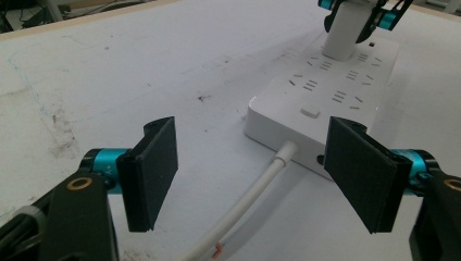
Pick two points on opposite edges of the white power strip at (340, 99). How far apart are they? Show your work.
True span: about 7.8 cm
Edge pixels: (289, 73), (374, 117)
Span in pixels = sqrt((374 - 289)^2 + (117 - 73)^2) = 96 px
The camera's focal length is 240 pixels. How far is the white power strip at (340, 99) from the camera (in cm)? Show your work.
Distance from the camera = focal length * true span / span in pixels = 240 * 7.8 / 96 = 19.5 cm
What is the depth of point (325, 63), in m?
0.23
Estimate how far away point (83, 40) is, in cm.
30.1
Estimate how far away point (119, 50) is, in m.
0.29
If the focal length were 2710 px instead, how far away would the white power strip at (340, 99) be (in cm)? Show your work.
Distance from the camera = focal length * true span / span in pixels = 2710 * 7.8 / 96 = 220.2 cm
